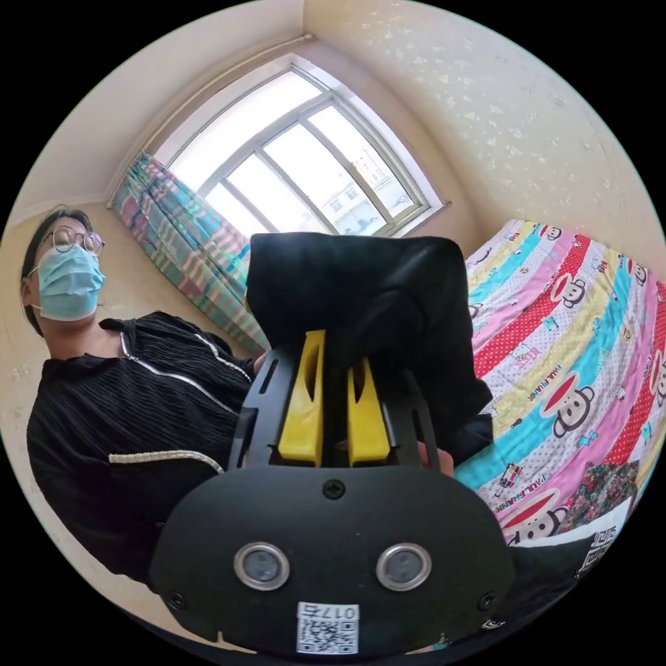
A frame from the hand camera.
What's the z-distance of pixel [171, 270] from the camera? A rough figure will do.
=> Depth: 62 in.
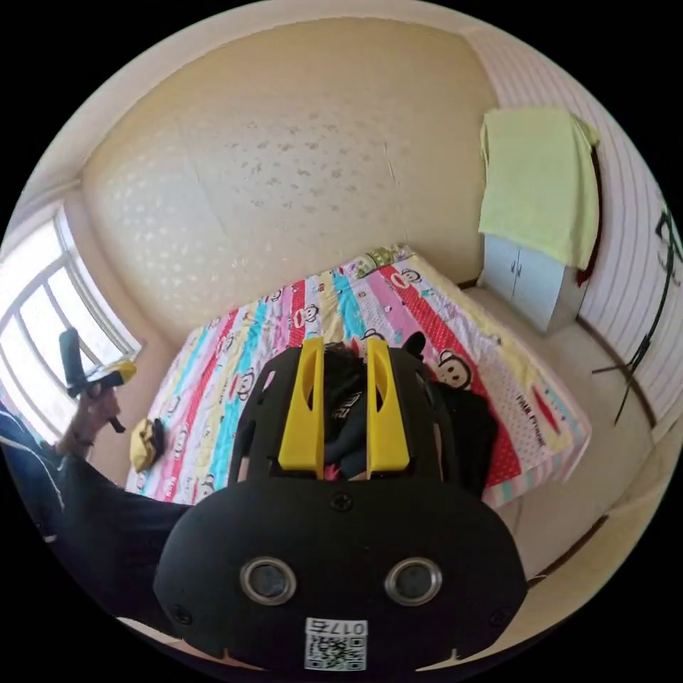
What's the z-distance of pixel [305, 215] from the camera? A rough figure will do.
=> Depth: 50 in.
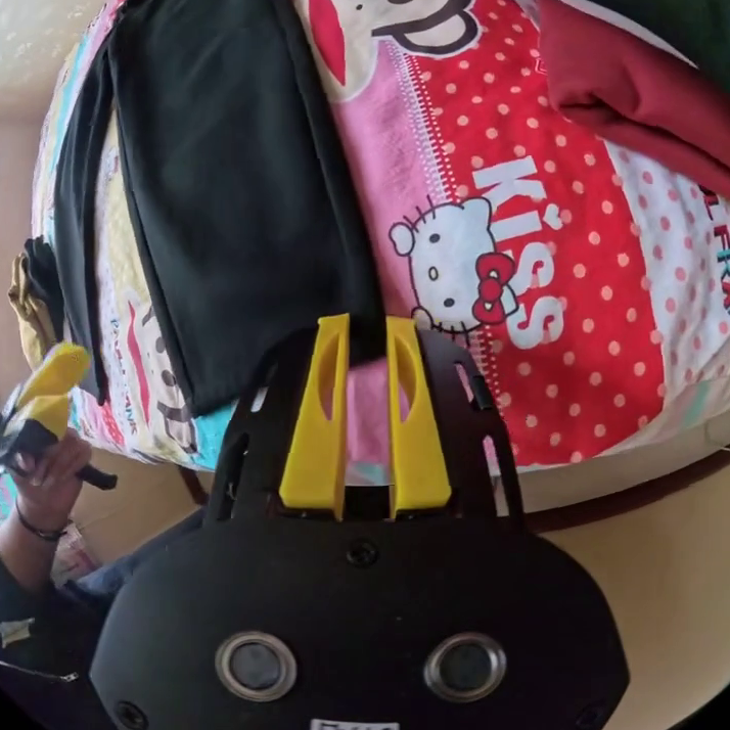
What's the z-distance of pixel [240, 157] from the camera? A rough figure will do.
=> Depth: 6 in.
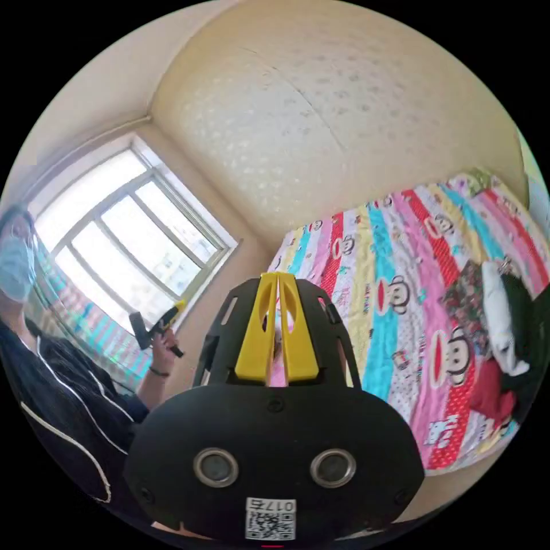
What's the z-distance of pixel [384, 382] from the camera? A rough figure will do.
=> Depth: 14 in.
